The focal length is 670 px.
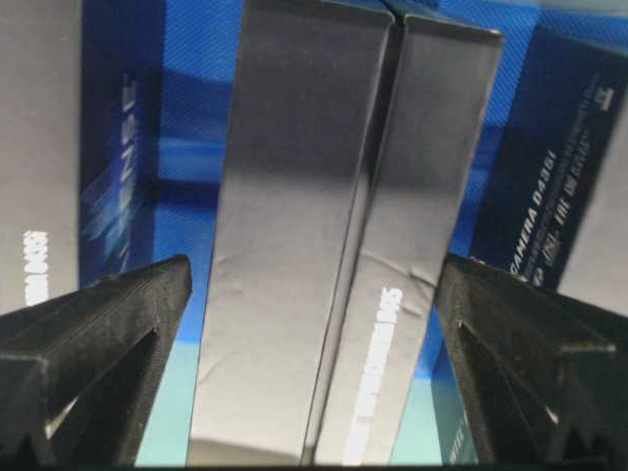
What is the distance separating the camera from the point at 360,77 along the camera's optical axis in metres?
0.135

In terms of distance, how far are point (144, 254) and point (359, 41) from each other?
0.133m

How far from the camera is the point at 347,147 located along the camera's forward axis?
0.141 meters

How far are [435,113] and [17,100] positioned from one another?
8.9 cm

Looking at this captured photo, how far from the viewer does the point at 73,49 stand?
0.142 m

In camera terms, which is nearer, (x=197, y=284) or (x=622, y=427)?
(x=622, y=427)

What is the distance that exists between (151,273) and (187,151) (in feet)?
0.344

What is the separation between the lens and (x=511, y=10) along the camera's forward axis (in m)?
0.213

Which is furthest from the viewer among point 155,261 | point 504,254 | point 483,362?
point 155,261

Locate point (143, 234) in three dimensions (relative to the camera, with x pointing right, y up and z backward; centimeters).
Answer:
(-5.9, 0.0, -23.0)

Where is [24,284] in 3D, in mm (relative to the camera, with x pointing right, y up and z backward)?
(-69, -12, -159)

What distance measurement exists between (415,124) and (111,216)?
0.091 metres

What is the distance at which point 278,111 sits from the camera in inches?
5.46

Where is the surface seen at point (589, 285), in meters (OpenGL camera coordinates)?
(0.063, -0.012, -0.153)

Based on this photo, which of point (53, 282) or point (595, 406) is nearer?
point (595, 406)

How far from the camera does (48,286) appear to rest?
0.524ft

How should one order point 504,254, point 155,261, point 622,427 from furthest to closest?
point 155,261, point 504,254, point 622,427

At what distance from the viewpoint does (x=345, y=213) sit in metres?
0.147

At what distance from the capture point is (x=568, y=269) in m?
0.152

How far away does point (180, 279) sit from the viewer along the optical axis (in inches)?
6.25

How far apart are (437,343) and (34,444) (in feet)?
0.635

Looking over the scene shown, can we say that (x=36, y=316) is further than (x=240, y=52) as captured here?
No
